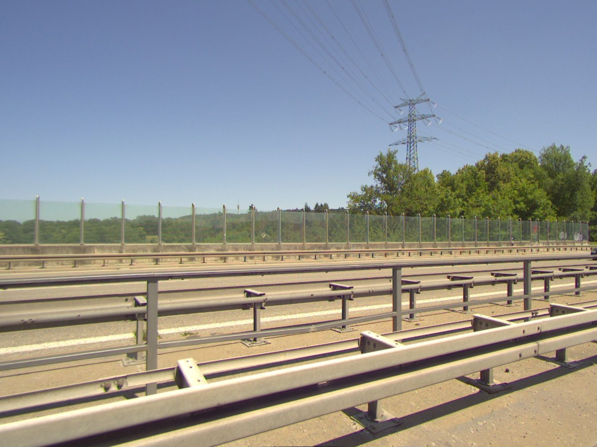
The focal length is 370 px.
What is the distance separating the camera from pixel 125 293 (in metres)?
9.54

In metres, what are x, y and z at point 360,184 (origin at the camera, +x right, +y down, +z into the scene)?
(10.25, -6.11, 60.45)

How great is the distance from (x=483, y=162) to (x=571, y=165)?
14930 mm

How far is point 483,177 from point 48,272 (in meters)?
63.0

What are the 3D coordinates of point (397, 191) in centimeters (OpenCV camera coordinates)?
(1551, -480, 5684)

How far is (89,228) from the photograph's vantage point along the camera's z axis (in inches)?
810

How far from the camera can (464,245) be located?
34112 mm

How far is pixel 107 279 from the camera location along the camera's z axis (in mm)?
12811

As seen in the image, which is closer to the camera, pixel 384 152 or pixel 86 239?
pixel 86 239

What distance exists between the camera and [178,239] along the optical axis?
22862 mm

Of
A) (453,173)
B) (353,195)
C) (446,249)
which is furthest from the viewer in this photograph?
(453,173)

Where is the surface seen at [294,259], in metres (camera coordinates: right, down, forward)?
(-0.24, 2.32, 24.69)

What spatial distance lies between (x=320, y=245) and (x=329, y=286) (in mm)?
22259

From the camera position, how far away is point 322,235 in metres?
28.4

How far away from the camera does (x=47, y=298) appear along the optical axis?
884 centimetres

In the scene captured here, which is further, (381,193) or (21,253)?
(381,193)

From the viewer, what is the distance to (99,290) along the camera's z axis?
10.1 m

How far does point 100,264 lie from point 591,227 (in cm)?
6601

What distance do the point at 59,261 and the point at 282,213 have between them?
13.5 meters

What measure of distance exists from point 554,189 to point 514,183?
5804mm

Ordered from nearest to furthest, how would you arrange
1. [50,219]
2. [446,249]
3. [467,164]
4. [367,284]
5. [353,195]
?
1. [367,284]
2. [50,219]
3. [446,249]
4. [353,195]
5. [467,164]

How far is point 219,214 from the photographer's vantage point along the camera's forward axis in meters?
24.2
